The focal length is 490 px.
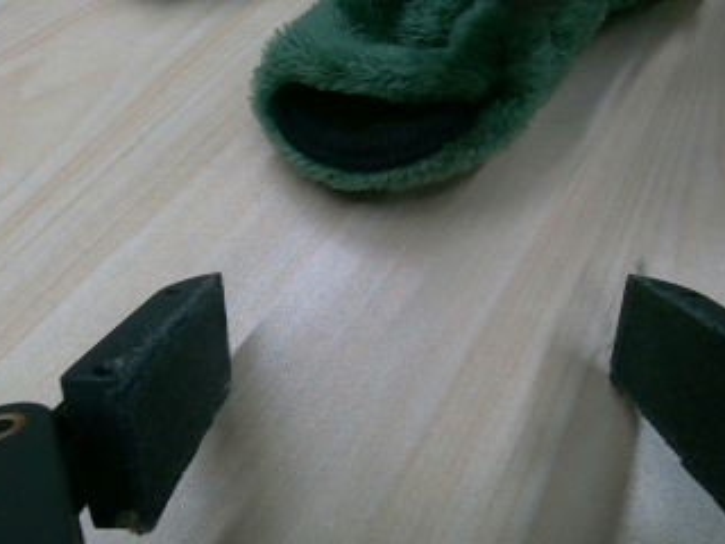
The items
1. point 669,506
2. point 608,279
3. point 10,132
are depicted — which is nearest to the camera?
point 669,506

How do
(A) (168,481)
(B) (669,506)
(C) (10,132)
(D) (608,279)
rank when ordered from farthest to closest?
(C) (10,132), (D) (608,279), (B) (669,506), (A) (168,481)

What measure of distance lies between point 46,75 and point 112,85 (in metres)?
0.021

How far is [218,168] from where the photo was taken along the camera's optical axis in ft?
0.427

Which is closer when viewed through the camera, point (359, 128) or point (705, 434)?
point (705, 434)

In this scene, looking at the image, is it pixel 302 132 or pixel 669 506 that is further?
pixel 302 132

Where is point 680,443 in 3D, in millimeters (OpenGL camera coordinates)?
(50, -27, -75)

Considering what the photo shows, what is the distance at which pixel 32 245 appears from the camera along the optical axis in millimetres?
120

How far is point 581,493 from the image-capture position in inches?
3.59

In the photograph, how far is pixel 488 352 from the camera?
4.12 inches

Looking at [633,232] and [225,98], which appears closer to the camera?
[633,232]

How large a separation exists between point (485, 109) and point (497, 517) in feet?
0.268

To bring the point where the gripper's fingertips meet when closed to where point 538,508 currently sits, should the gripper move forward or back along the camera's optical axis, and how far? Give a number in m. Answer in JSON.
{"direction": "back", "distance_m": 0.023}

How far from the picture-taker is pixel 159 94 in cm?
14.4

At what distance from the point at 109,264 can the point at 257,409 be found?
51 millimetres

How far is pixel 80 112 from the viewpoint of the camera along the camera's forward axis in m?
0.141

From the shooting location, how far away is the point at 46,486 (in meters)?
0.046

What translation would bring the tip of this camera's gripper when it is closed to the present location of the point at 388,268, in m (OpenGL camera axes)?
(-0.007, 0.008, -0.002)

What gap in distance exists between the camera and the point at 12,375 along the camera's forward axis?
0.105 meters

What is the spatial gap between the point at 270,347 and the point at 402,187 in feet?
0.153

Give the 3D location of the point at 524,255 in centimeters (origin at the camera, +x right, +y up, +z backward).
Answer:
(3.9, 0.4, -11.6)

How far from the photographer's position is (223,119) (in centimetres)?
13.8

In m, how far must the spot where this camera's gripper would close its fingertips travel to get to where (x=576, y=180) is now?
0.054

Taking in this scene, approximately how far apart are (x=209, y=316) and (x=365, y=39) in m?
0.064

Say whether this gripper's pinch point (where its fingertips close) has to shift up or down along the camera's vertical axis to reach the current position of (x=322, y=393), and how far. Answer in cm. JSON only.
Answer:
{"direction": "down", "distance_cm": 1.7}

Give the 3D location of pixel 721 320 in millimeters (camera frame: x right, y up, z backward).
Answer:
(51, -7, -68)

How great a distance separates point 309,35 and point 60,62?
3.76 inches
